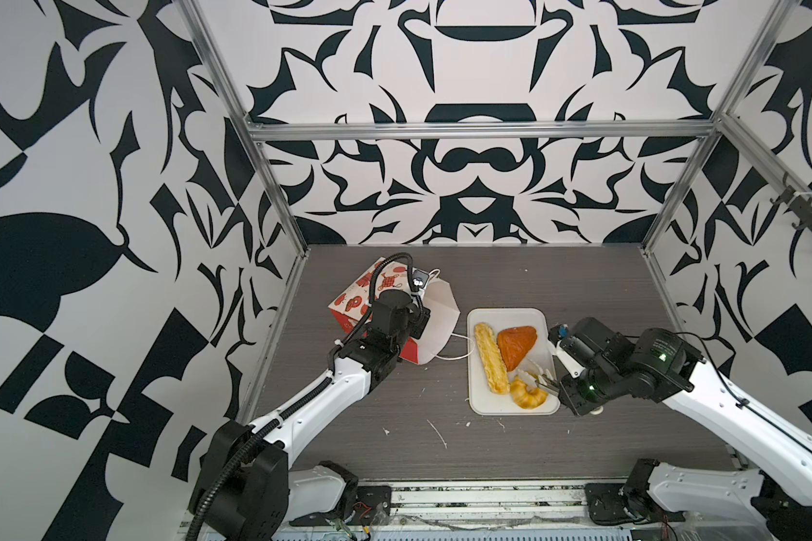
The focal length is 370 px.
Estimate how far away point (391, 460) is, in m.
0.811
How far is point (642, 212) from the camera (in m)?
1.180
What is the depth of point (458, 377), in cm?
92.1
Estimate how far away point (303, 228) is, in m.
1.224
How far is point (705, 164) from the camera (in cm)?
100.8
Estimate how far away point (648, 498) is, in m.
0.637
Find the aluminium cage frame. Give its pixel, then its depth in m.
(260, 132), 0.947 m
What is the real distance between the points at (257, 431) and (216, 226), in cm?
61.4
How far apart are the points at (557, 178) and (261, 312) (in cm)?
95.0
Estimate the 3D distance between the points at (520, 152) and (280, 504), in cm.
94.3
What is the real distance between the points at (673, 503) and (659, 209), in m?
0.857
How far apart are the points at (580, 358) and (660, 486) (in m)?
0.299
